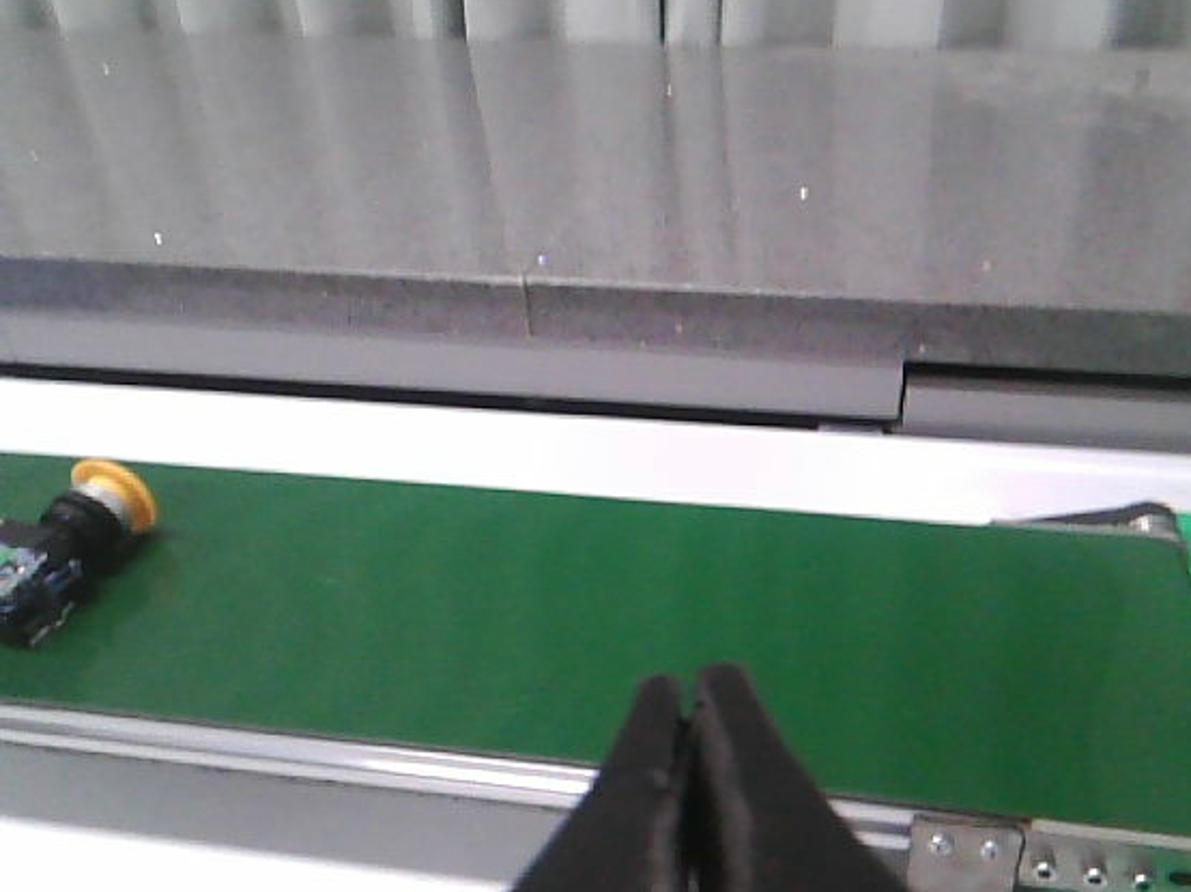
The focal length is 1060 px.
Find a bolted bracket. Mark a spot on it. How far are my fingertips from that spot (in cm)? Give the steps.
Where the fingertips would meet: at (708, 753), depth ≈ 11.7 cm
Bolted bracket: at (962, 858), depth ≈ 33.9 cm
Ahead = object depth − fingertip depth = 33.9 − 11.7 = 22.2 cm
Right of the fingertips ≈ 8.6 cm
Down from the fingertips ≈ 9.4 cm
Straight-line distance = √(ahead² + right² + down²) = √(22.2² + 8.6² + 9.4²) = 25.6 cm
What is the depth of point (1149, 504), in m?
0.46
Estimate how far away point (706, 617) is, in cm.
40.7
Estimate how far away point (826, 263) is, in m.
0.62
